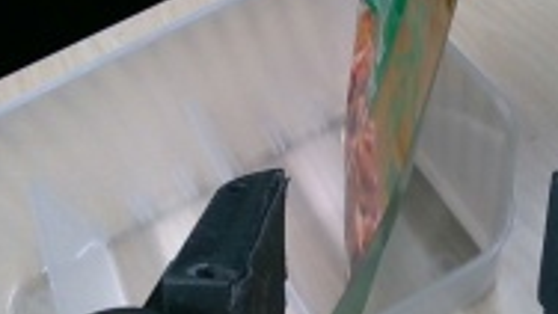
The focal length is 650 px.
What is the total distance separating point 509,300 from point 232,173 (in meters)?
0.15

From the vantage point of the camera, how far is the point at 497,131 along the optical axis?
0.22 metres

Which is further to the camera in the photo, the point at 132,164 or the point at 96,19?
the point at 96,19

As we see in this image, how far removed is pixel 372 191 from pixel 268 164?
148mm

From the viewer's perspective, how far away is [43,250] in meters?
0.30

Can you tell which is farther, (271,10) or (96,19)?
(96,19)

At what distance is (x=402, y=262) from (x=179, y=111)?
12.4 cm

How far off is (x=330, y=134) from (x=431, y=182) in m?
0.06

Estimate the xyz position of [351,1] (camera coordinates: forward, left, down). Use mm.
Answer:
(294, -34, -71)

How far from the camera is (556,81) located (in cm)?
32.4

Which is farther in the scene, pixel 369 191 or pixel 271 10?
pixel 271 10

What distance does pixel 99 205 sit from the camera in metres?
0.32

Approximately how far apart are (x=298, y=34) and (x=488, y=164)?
11.4 centimetres

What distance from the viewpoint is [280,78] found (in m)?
0.32

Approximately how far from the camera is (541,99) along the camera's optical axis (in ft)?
1.05

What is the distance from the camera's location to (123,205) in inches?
12.90

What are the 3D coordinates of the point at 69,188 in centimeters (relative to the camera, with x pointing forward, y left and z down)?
(31.0, 9.5, 1.5)

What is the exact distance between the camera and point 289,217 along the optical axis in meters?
0.32

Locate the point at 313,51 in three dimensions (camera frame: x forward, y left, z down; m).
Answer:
(0.314, -0.017, -0.051)

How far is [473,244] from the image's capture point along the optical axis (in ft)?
0.92

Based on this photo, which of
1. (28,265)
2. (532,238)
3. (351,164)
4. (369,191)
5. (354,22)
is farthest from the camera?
(28,265)

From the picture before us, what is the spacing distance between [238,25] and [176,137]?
0.205ft

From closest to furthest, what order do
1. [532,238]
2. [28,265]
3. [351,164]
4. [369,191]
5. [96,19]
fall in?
[369,191]
[351,164]
[532,238]
[28,265]
[96,19]
